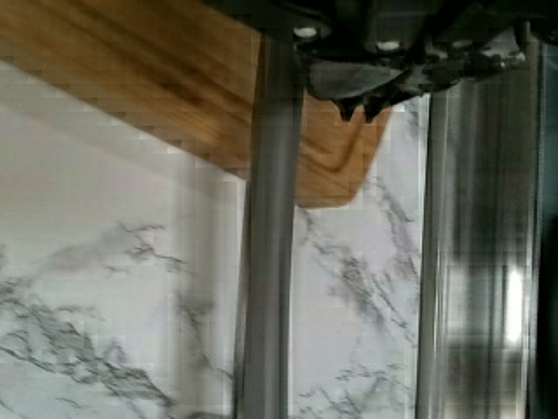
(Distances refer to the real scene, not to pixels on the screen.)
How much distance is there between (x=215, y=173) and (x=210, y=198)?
0.011 meters

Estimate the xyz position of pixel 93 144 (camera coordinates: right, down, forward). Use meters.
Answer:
(-0.069, -0.024, 0.198)

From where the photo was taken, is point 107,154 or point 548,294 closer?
point 107,154

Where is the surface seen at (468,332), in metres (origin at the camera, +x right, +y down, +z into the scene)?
(0.108, 0.070, 0.312)

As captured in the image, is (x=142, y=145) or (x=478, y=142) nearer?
(x=142, y=145)

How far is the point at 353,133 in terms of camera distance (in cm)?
26.0

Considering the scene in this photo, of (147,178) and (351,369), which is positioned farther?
(351,369)

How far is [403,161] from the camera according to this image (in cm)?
31.6

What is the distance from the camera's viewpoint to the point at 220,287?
23.3 cm

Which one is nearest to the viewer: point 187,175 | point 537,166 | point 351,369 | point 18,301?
point 18,301

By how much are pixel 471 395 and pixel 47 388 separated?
0.228m

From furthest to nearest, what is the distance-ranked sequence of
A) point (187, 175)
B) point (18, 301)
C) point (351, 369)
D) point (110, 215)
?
point (351, 369) > point (187, 175) > point (110, 215) > point (18, 301)

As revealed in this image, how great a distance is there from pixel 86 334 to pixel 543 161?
0.862 feet

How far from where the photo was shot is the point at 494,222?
315 mm

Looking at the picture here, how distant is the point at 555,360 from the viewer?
31.6cm

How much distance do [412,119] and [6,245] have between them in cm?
23.2

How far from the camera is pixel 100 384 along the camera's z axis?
0.654 ft

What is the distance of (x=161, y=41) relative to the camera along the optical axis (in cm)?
19.6

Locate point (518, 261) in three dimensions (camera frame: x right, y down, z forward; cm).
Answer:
(13.4, 2.9, 30.5)

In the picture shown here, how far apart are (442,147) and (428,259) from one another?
68mm

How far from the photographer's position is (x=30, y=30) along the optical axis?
0.548 ft

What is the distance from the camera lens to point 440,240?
0.325 meters

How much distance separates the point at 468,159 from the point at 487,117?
0.027m
